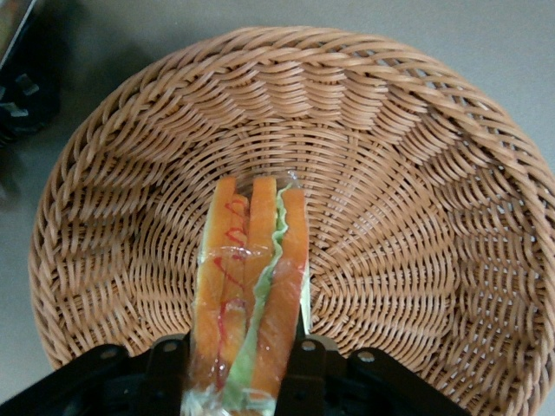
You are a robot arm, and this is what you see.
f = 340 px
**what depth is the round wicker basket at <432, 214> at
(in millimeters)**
204

